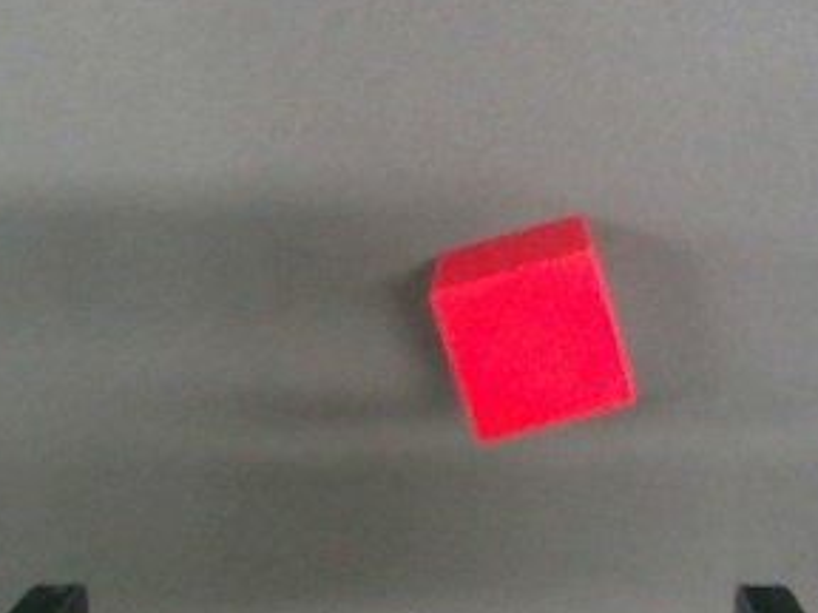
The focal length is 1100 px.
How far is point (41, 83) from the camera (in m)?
0.255
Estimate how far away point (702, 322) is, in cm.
26.3
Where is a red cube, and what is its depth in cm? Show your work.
Pixel: (529, 327)
Edge pixels: (444, 356), (613, 308)
Apparent size = sqrt((613 - 444)^2 + (356 - 308)^2) = 176 px
Physical size ≈ 3.6 cm
Distance from the camera = focal length * physical size / apparent size = 1100 * 3.6 / 176 = 22.5 cm
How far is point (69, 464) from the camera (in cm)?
27.3
